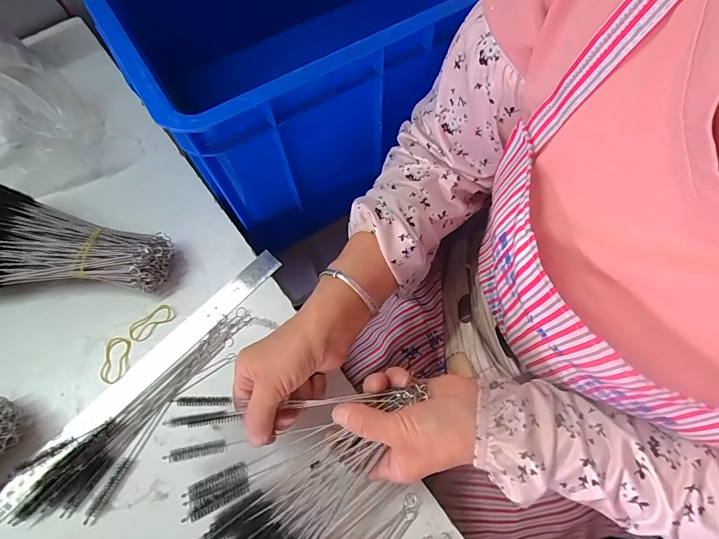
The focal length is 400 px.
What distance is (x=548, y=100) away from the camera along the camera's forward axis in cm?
22.2

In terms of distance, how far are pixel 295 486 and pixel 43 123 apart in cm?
44.5

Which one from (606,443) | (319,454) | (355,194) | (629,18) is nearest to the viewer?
(629,18)

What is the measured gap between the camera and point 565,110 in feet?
0.688

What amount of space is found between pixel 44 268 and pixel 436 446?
1.302 feet

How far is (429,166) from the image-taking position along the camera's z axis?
34.2 centimetres

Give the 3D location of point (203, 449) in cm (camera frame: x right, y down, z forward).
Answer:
(-12.5, 14.4, 33.0)

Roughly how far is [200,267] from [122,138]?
8.68 inches

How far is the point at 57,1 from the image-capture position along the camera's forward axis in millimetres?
552

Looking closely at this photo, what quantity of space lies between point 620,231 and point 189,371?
368 millimetres

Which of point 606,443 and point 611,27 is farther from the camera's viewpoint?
point 606,443

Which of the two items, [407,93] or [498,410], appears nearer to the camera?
[498,410]

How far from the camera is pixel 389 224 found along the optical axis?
1.078 feet

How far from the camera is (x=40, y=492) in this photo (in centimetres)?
34.7

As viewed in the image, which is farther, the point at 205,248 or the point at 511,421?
the point at 205,248

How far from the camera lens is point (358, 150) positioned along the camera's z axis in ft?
1.481

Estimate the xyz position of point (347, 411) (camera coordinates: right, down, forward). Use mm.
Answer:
(-8, 107, 307)

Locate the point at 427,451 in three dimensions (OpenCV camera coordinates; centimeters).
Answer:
(4.7, 12.4, 27.5)

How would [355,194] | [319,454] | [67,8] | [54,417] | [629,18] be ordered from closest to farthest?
1. [629,18]
2. [319,454]
3. [54,417]
4. [355,194]
5. [67,8]

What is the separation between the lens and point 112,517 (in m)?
0.347

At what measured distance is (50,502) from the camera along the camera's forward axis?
343mm

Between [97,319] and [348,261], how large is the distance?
0.272 metres

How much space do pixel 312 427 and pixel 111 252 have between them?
259 mm
